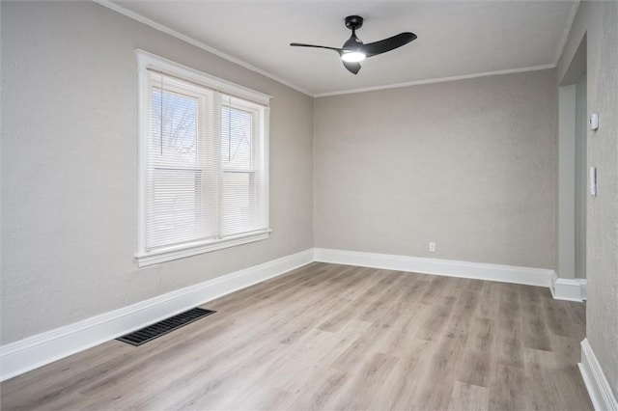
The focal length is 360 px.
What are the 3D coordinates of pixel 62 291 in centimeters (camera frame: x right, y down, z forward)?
(-180, 63, 265)

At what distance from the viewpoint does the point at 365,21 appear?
10.6 feet

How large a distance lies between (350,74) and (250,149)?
5.43 feet

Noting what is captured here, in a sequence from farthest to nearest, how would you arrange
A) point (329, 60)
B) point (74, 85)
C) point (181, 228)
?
point (329, 60)
point (181, 228)
point (74, 85)

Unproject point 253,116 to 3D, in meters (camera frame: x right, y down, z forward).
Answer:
(-0.71, -1.15, 4.69)

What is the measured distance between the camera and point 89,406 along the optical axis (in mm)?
2068

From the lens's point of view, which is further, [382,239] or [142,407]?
[382,239]

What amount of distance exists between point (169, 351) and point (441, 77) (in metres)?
4.59

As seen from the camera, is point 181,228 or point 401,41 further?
point 181,228

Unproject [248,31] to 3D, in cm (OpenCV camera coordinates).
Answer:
(-58, -167, 348)

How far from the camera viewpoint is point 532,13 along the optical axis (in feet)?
10.2

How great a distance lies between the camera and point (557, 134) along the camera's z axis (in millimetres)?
4191

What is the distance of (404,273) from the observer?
5.18 meters

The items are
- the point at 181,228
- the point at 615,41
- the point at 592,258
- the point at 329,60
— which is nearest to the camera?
the point at 615,41

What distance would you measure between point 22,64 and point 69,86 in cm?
30

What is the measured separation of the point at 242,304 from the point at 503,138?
3.84 meters

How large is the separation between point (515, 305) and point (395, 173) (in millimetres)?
2377

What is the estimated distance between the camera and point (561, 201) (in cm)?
396

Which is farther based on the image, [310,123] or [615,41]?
[310,123]

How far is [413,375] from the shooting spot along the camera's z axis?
2.41 m

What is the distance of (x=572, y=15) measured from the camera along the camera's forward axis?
3.09 m

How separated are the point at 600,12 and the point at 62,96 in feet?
11.7

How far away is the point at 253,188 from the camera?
470 cm
